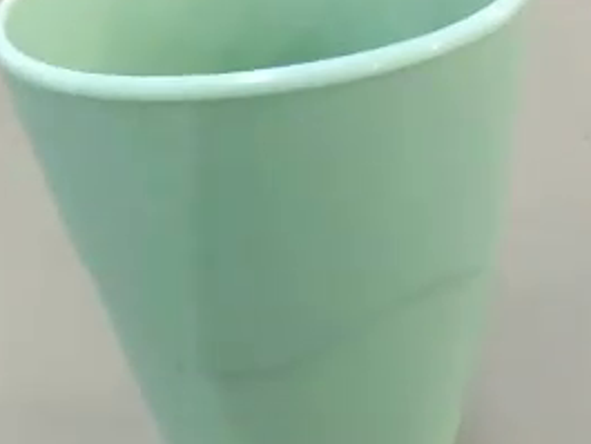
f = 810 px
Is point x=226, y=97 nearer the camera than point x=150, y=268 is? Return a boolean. true
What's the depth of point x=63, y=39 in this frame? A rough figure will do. 0.14 meters
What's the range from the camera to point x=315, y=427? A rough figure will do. 0.14 meters
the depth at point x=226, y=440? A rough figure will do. 0.15 meters
